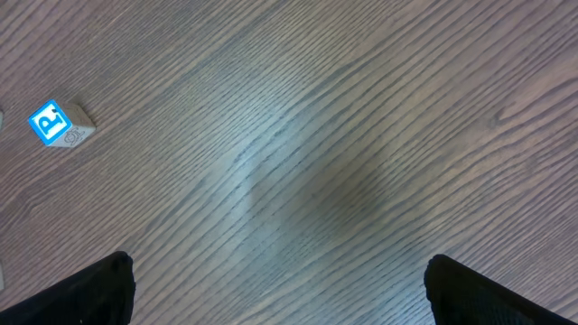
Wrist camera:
The lateral move that lines the hand up with the blue-lettered cube is nineteen centimetres to the left.
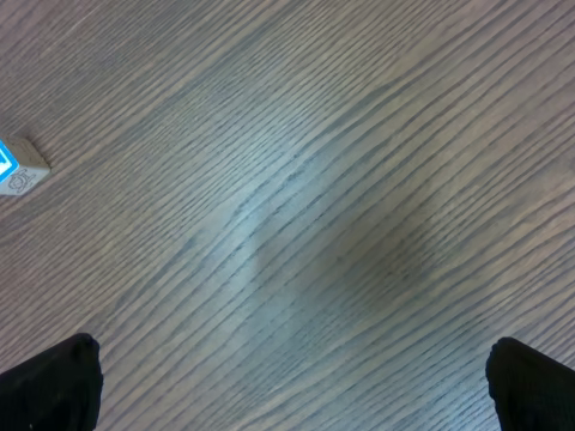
The lateral move that lines the hand up with the blue-lettered cube is nineteen centimetres to the left.
